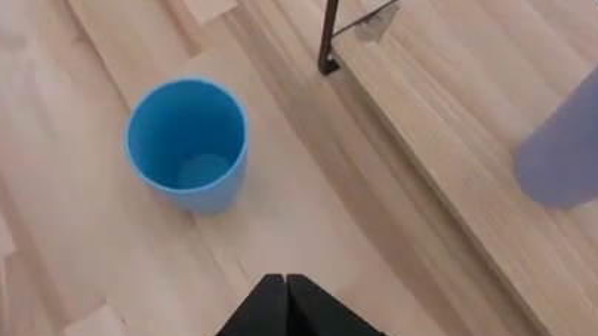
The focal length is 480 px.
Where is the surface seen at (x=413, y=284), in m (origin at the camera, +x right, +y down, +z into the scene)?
(0.088, 0.091, 0.378)

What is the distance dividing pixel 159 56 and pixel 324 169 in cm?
18.2

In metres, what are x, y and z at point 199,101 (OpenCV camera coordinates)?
(-0.070, -0.046, 0.333)

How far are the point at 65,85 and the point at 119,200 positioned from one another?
4.87 inches

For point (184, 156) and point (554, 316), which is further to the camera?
point (184, 156)

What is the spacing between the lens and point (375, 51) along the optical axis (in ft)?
1.298

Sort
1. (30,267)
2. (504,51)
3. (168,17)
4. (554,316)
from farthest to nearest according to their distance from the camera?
(168,17), (504,51), (30,267), (554,316)

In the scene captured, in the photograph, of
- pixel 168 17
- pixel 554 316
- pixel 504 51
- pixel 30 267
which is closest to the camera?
pixel 554 316

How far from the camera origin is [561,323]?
33.1cm

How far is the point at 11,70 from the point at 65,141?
0.093m

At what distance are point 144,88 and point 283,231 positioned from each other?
0.588 feet

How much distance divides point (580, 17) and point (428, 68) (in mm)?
128

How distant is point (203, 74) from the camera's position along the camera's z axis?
16.99 inches

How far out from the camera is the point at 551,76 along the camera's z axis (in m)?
0.393

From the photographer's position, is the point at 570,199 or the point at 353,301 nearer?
the point at 570,199

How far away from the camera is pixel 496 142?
37.3cm

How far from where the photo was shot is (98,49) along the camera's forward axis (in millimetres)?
436

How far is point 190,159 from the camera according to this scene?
1.315 feet

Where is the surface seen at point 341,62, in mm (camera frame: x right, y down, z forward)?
(32, -82, 397)

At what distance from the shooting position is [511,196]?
0.360m

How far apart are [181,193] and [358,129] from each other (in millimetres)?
184

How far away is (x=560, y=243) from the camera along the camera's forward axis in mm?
350

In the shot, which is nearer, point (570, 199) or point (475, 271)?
point (570, 199)
